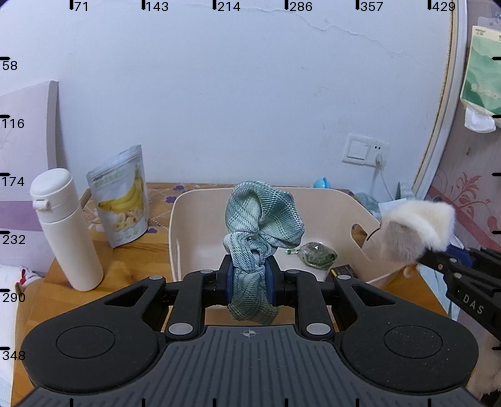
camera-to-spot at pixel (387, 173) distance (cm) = 70
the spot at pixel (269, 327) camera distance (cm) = 6
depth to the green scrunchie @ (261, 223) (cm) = 14
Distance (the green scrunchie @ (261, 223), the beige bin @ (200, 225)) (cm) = 25
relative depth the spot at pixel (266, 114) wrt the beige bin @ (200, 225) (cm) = 17
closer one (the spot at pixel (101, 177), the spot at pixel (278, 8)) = spot at pixel (101, 177)
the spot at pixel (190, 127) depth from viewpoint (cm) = 52
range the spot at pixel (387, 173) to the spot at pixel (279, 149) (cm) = 42
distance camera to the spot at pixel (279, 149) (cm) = 59
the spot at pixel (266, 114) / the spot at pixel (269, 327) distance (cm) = 54
